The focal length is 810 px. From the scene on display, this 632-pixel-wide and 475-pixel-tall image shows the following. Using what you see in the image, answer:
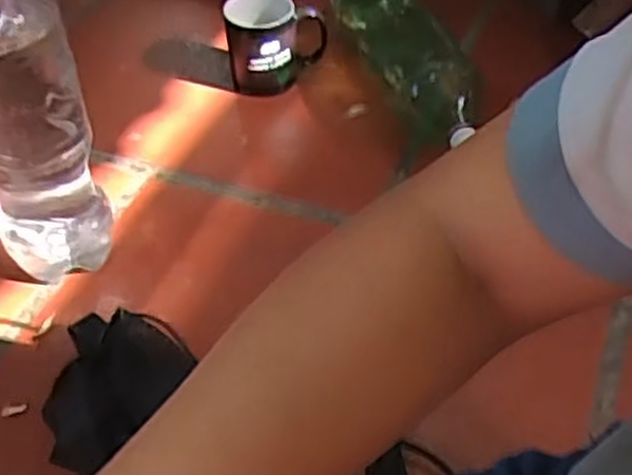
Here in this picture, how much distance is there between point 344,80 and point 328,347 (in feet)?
2.381

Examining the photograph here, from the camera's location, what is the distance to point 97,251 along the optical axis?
2.602ft

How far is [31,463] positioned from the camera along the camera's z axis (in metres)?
0.617

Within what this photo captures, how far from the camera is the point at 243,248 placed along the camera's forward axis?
80.2 cm

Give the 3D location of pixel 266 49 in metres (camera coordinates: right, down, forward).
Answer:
(-0.054, -0.207, 0.910)

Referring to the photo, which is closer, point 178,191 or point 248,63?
point 178,191

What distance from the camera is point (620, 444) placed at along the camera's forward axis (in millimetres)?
394

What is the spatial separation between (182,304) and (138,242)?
0.087 m

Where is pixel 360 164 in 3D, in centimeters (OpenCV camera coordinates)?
(5.0, -8.2, 91.6)

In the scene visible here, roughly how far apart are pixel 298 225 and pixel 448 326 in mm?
543

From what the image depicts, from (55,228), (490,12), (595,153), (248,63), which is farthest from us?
(490,12)

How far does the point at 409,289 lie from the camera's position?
0.903 feet

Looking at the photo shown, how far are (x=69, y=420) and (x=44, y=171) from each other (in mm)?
204

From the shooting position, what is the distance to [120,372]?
2.100ft

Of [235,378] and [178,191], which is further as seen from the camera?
[178,191]

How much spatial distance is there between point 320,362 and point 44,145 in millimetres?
479

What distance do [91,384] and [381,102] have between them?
458 mm

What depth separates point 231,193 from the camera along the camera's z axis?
0.871m

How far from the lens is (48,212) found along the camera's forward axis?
0.741 meters

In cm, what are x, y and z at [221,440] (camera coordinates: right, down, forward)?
(-3.0, 6.5, 25.8)

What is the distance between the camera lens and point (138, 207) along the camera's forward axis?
2.688 feet

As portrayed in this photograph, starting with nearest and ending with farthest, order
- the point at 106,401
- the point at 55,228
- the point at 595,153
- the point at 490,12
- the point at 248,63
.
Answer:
the point at 595,153
the point at 106,401
the point at 55,228
the point at 248,63
the point at 490,12

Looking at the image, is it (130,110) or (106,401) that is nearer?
(106,401)
